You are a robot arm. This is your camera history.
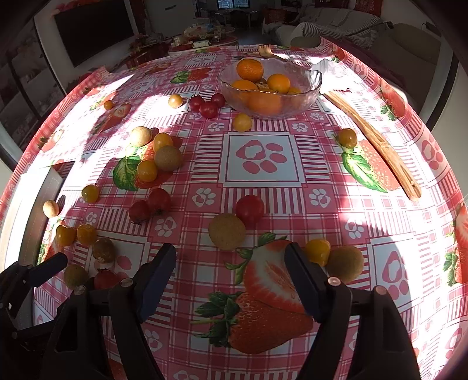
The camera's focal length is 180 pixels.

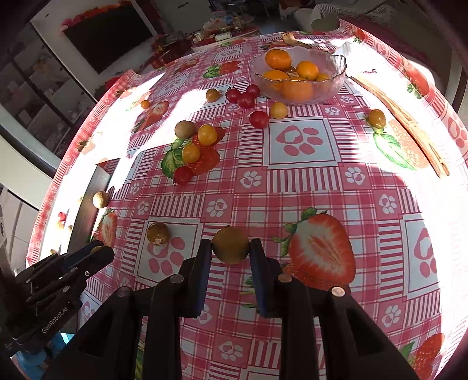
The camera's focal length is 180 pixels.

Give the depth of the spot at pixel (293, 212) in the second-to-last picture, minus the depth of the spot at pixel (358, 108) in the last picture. -2.5 cm
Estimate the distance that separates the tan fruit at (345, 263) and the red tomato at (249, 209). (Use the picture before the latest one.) Approximately 7.5 cm
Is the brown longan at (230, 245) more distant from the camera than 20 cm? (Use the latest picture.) No
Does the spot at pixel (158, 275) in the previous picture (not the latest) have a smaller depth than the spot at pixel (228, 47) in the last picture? Yes
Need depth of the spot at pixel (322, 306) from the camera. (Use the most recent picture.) Approximately 5.9 cm
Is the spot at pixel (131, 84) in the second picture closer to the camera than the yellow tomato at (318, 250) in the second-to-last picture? No
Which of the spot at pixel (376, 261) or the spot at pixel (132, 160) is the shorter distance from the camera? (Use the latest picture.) The spot at pixel (376, 261)
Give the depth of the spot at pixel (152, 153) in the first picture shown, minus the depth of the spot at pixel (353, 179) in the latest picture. 5.5 cm
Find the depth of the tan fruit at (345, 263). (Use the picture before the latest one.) Approximately 9.2 cm
